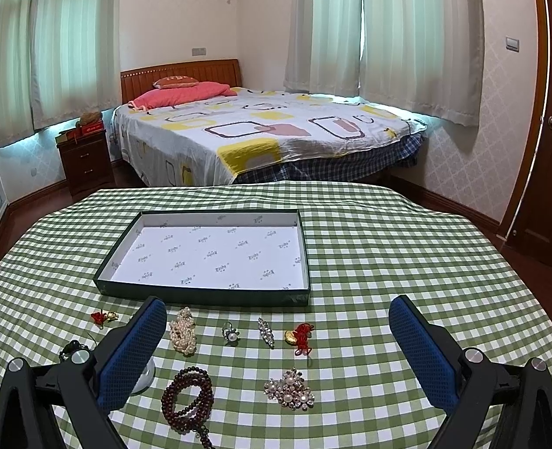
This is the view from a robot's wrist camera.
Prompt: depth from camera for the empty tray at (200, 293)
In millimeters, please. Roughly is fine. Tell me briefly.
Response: Roughly 345 millimetres.

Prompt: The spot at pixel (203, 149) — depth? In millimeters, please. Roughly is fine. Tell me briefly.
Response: 799 millimetres from the camera.

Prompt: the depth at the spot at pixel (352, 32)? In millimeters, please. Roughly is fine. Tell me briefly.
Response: Approximately 1552 millimetres.

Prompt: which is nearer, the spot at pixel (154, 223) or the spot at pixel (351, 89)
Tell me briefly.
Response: The closer one is the spot at pixel (154, 223).

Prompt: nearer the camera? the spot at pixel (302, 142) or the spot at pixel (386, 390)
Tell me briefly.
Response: It's the spot at pixel (386, 390).

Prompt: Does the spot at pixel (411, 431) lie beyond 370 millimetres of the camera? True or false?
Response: false

